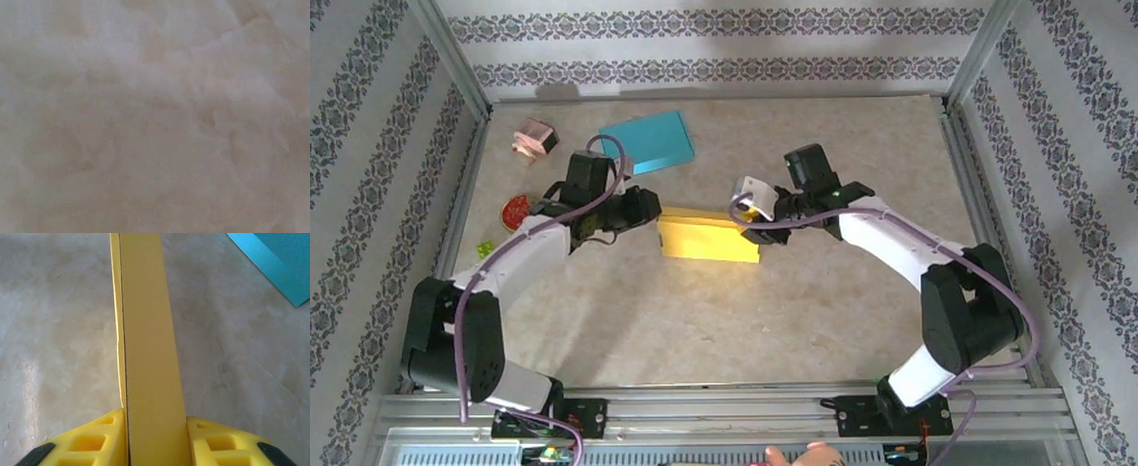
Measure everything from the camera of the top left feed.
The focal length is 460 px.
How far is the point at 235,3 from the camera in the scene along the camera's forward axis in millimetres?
306

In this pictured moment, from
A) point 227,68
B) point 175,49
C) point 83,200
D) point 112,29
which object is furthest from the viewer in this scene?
point 227,68

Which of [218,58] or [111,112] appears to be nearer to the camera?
[111,112]

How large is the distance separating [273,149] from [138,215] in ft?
0.380

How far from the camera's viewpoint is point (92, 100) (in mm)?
234

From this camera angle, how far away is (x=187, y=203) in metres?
0.256

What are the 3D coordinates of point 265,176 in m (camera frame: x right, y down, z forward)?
(0.074, 0.040, 0.296)

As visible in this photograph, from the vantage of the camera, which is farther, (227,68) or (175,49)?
(227,68)

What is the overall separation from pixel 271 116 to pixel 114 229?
0.464ft

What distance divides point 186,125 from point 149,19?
6.3 centimetres

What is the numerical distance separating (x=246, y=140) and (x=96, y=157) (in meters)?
0.108

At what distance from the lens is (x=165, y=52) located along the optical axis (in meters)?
0.266

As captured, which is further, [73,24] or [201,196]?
[201,196]

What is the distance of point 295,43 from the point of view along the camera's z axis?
0.337 metres

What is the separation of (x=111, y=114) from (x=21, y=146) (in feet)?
0.165

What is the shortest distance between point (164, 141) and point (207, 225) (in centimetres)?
5.6

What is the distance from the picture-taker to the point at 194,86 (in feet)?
0.898

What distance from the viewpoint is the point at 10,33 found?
216 millimetres

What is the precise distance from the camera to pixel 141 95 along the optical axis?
25.1 centimetres

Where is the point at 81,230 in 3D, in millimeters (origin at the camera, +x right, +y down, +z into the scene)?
(-36, 55, 217)

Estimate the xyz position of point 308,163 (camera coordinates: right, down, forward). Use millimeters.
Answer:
(112, 34, 323)

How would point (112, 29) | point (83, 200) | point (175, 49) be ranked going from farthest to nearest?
1. point (175, 49)
2. point (112, 29)
3. point (83, 200)

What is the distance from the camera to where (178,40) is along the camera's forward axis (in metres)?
0.273
